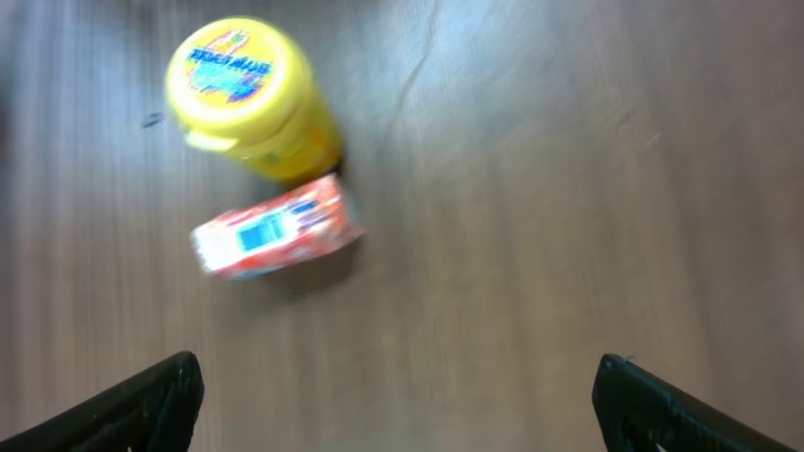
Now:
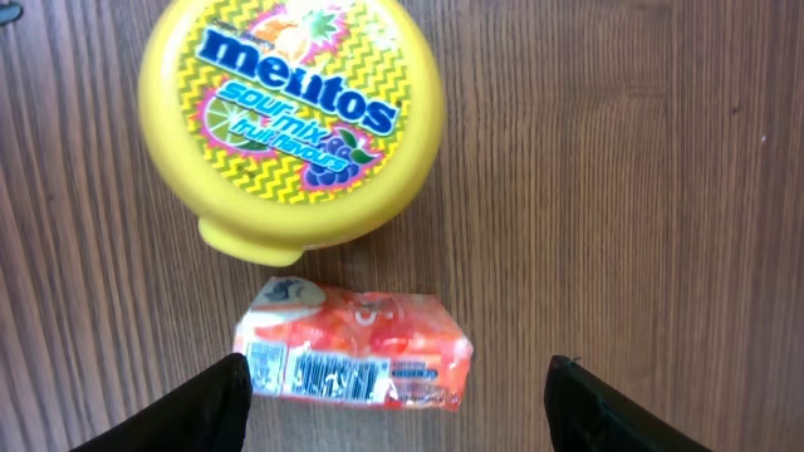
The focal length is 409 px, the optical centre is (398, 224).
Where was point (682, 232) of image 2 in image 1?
[603, 216]
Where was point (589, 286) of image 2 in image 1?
[528, 264]
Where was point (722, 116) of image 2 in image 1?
[615, 124]
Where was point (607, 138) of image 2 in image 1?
[521, 150]
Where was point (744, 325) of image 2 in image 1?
[687, 295]
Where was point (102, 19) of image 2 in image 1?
hidden
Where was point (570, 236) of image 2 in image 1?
[505, 225]
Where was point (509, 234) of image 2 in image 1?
[454, 225]
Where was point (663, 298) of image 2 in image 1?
[599, 272]
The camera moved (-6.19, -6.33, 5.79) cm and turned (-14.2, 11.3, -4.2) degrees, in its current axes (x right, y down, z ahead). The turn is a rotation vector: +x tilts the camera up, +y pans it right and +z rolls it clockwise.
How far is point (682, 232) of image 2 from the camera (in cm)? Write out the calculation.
Match in image 1: (603, 216)
Lens distortion: small
Without the rotation = (603, 216) rotated by (14.2, -11.3, 4.2) degrees = (518, 128)
Parallax in x = 518 - 682 = -164 px
Pixels from centre = 518 - 398 = 120 px
Depth = (focal length * move right - pixels from centre * move ahead) / parallax = (409 * (-6.19) - 120 * 5.79) / (-164) = (-2531.71 - 694.8) / (-164) = -3226.51 / (-164) = 19.7 cm
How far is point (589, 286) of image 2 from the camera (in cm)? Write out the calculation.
Match in image 1: (528, 264)
Lens distortion: small
Without the rotation = (528, 264) rotated by (14.2, -11.3, 4.2) degrees = (444, 168)
Parallax in x = 444 - 589 = -145 px
Pixels from centre = 444 - 398 = 46 px
Depth = (focal length * move right - pixels from centre * move ahead) / parallax = (409 * (-6.19) - 46 * 5.79) / (-145) = (-2531.71 - 266.34) / (-145) = -2798.05 / (-145) = 19.3 cm
